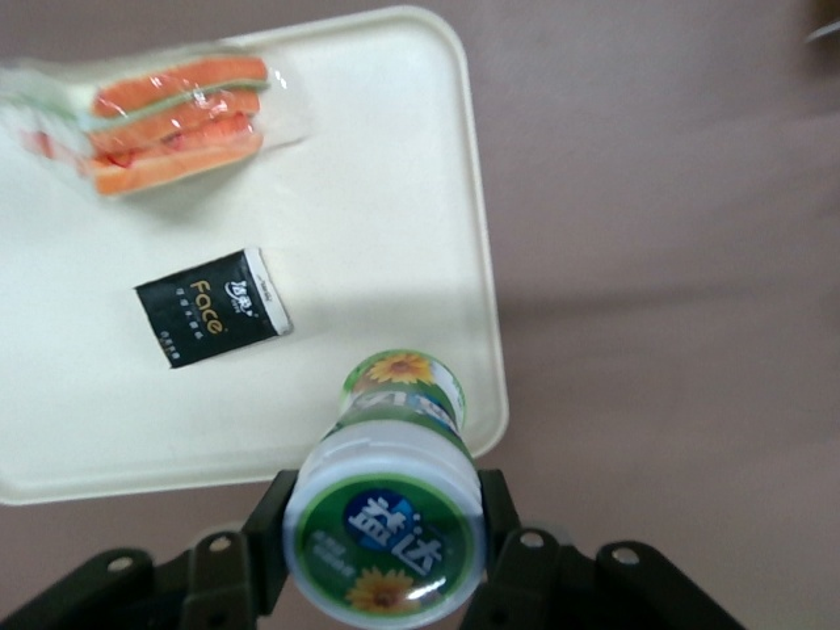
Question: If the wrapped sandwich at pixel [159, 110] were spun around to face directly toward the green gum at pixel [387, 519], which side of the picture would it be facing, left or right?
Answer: right

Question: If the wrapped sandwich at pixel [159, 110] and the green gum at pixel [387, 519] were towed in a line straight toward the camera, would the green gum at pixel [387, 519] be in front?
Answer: yes

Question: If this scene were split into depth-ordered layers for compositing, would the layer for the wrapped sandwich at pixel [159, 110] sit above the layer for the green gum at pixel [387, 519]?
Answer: no

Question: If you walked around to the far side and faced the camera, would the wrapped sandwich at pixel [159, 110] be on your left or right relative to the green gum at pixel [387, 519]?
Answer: right

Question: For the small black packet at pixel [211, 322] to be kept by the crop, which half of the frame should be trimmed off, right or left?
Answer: right

